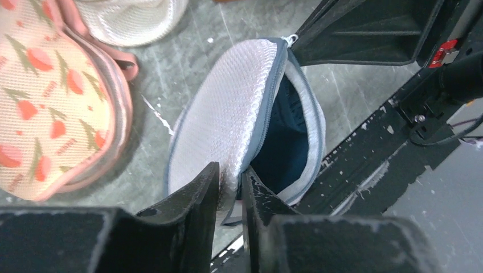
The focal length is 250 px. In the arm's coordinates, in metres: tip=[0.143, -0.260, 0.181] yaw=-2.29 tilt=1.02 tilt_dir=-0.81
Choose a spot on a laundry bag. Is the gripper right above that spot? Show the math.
Laundry bag: at (128, 23)
Where the gripper would land: (230, 166)
Error right in the picture ≈ -0.112 m
Error up in the picture ≈ 0.173 m
Picture right, in the arm's axes = (cos(yaw), sin(yaw)) = (cos(-2.29), sin(-2.29)) = (-0.659, -0.752)
Picture up, in the arm's axes = (-sin(yaw), cos(yaw)) = (0.752, -0.659)
Move = error right × picture right + error up × picture up = -0.112 × (-0.659, -0.752) + 0.173 × (0.752, -0.659) = (0.204, -0.030) m
Goal = tip + move = (0.143, -0.260) + (0.204, -0.030) = (0.347, -0.290) m
Length of the move = √(0.204² + (-0.030)²) = 0.206 m
Lined up (within 0.02 m)? 0.206 ≥ 0.02, so no
